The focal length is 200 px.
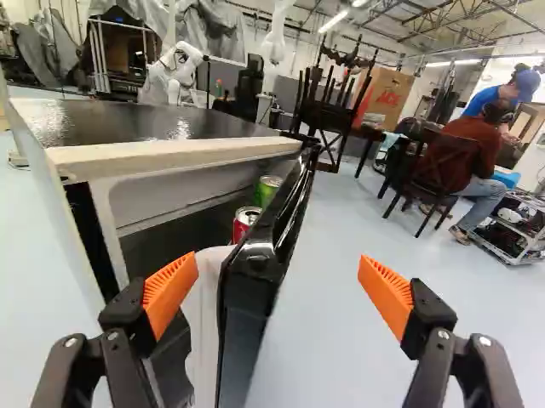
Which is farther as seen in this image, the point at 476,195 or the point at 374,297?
the point at 476,195

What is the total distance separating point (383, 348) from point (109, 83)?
628.4 cm

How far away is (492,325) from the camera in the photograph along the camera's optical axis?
1.156 metres

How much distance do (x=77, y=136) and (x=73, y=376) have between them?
27.3 cm

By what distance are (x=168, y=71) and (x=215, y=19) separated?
5.825ft

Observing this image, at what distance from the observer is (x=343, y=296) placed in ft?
3.700

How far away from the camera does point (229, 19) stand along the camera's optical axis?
10.078 ft

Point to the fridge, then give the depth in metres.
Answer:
[163, 153], 0.245 metres

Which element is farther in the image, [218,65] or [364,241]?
[218,65]

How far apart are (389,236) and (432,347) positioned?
1.963 meters

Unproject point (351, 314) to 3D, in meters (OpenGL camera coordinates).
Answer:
(0.357, -0.525, -1.032)

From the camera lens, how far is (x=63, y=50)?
15.818ft

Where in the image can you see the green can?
(266, 191)

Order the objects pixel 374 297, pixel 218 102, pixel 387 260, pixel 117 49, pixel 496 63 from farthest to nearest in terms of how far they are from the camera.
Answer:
pixel 496 63 → pixel 117 49 → pixel 218 102 → pixel 387 260 → pixel 374 297

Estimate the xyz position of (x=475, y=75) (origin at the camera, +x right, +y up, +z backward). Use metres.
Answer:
(5.849, 4.123, -5.906)

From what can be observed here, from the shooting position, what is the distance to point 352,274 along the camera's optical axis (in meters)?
1.298

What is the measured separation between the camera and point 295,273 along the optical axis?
119.3 cm

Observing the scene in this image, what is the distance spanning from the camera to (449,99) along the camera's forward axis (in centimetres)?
340.5

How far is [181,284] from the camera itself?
0.151 m
